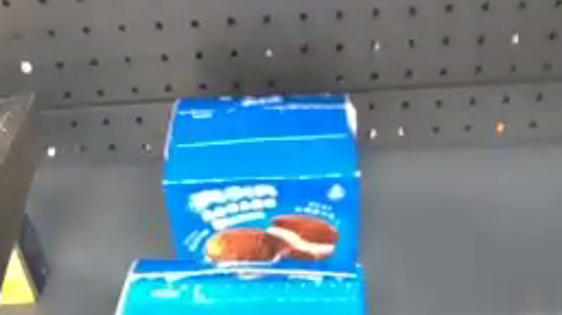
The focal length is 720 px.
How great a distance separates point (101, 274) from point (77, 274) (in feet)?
0.052

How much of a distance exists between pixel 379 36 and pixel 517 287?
19.1 centimetres

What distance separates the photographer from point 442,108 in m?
0.525

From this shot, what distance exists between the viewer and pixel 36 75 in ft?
1.690

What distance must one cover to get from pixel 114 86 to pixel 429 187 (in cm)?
23.8

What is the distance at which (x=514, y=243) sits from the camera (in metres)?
0.463

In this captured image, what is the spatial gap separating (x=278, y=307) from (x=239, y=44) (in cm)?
23.7

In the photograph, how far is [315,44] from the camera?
20.00 inches

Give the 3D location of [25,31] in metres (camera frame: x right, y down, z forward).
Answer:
(-0.177, -0.087, 0.494)

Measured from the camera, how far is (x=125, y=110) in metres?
0.530

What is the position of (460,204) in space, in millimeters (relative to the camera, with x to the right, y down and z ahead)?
(123, 32, 493)

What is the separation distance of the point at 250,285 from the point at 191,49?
22.7cm

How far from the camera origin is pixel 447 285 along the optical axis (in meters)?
0.440

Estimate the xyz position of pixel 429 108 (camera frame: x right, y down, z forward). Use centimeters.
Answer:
(10.8, -3.5, 52.5)

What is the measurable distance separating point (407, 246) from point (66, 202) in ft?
0.785

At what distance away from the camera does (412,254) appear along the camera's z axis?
0.460m

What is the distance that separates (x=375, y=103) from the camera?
0.522 m

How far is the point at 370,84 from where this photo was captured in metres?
0.517
